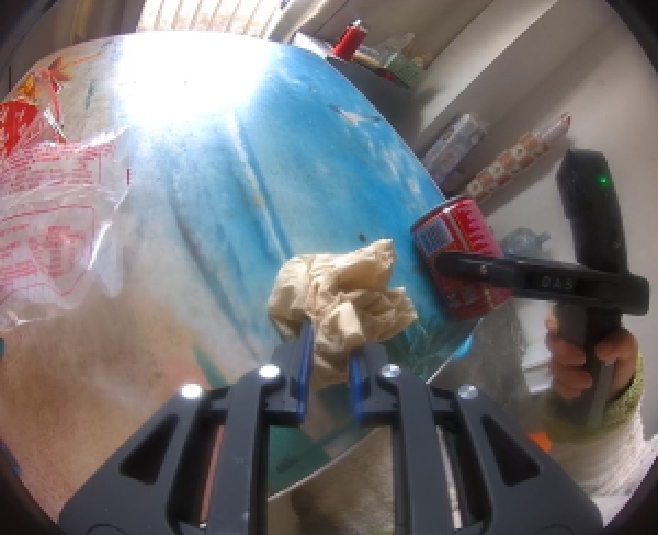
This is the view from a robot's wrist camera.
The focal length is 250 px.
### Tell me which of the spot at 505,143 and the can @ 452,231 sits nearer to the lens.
can @ 452,231

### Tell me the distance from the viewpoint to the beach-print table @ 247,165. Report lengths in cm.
17.3

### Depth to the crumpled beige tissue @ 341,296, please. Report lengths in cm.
12.8

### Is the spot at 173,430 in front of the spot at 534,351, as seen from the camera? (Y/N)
Y

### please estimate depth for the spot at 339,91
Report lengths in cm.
31.6

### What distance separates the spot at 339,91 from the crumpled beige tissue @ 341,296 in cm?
33.1

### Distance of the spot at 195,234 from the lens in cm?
13.2

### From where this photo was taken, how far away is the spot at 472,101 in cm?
98.8

